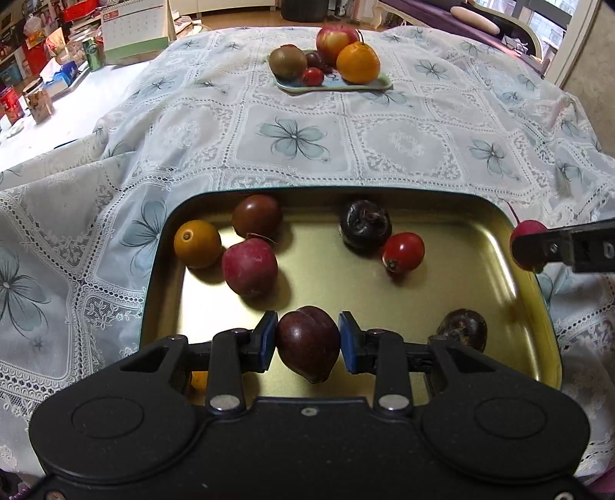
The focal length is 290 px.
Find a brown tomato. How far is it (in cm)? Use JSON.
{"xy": [256, 217], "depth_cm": 21.7}
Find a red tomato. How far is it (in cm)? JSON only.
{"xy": [404, 253], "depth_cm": 20.9}
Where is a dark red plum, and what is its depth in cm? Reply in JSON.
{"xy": [308, 342], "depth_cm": 12.7}
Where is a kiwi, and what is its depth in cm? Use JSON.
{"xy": [287, 62], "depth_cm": 35.7}
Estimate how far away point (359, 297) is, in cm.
21.9
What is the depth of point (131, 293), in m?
0.219
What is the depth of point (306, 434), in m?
0.051
